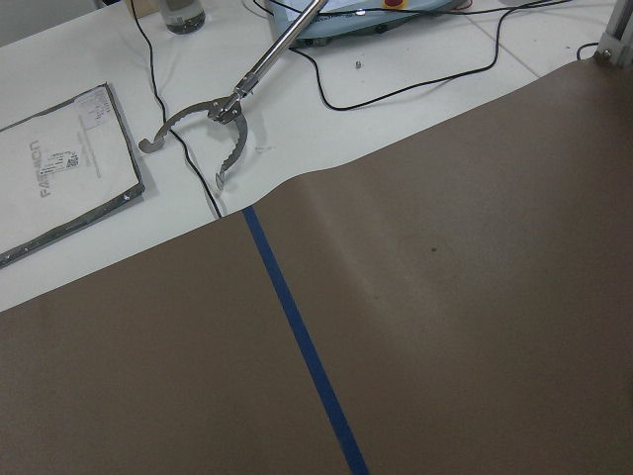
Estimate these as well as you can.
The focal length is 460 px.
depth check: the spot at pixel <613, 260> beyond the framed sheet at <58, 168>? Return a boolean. False
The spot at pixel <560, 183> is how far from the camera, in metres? 0.373
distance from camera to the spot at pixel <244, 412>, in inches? 12.4
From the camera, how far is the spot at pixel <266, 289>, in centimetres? 36.3
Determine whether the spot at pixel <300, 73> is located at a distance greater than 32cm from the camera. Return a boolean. True
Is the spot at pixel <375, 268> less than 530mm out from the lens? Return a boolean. True
